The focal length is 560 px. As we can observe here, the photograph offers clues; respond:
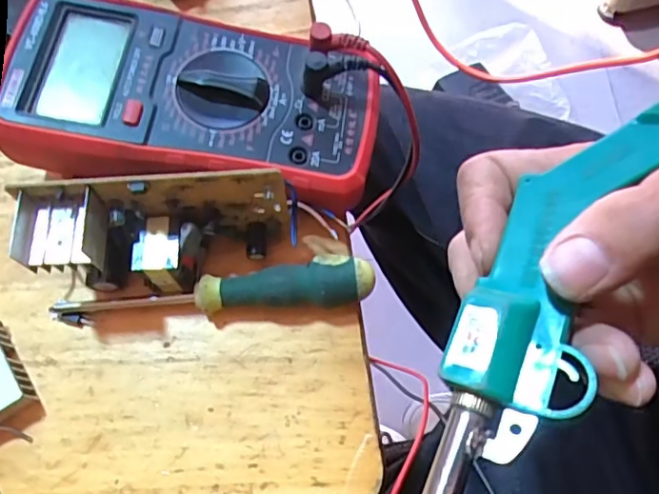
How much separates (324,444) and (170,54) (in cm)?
20.1

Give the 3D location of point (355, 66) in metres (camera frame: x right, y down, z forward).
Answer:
(0.012, -0.084, 0.260)

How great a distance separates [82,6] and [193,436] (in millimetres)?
217

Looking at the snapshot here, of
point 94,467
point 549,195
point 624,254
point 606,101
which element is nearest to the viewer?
point 624,254

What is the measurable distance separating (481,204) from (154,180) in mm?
135

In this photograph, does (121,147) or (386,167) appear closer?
(121,147)

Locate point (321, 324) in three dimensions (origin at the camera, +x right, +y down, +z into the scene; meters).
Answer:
(-0.004, 0.038, 0.277)

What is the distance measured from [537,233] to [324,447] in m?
0.139

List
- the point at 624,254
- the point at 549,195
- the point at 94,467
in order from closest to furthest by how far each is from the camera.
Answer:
the point at 624,254, the point at 549,195, the point at 94,467

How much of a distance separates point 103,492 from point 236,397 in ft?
0.236

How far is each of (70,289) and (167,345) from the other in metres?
0.060

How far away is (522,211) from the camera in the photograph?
0.656 ft

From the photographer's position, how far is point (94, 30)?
283 millimetres

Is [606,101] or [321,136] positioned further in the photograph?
[606,101]

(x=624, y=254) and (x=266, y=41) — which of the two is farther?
(x=266, y=41)

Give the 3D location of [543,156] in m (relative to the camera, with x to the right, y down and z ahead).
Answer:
(0.084, -0.035, 0.219)

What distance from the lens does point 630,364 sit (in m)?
0.168

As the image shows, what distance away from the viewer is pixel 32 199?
24.4 centimetres

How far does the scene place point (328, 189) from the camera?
0.872ft

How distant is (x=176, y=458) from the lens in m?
0.257

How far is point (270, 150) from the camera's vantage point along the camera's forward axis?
0.265 meters

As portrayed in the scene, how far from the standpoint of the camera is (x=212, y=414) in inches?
10.39

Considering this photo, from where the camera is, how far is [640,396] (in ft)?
0.563
